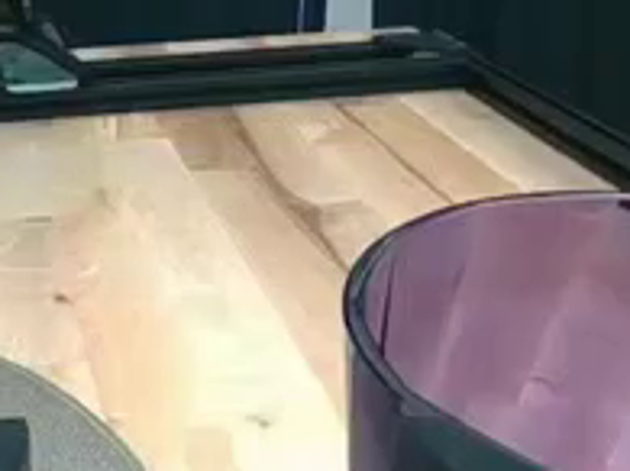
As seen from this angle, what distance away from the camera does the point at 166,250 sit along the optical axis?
53.5 centimetres

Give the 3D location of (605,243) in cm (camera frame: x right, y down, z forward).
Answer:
(4.7, 0.2, 18.9)

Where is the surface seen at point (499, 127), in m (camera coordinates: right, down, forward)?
(0.116, -0.070, 0.733)

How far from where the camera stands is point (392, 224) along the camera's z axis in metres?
0.579

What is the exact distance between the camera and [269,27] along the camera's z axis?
1.681m

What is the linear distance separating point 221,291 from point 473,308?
32.1 cm

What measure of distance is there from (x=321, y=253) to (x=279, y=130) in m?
0.191

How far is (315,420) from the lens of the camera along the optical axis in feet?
1.323

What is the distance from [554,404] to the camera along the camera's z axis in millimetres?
192

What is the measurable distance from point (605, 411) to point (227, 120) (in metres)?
0.553

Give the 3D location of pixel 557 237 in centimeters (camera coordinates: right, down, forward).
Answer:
(3.9, 0.1, 18.8)

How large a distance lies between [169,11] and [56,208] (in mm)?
1095

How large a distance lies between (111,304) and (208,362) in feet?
0.217

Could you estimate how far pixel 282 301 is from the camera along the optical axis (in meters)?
0.490

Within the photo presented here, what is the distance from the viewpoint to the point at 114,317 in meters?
0.467

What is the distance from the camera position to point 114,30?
159.9 centimetres

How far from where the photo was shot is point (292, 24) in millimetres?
1695
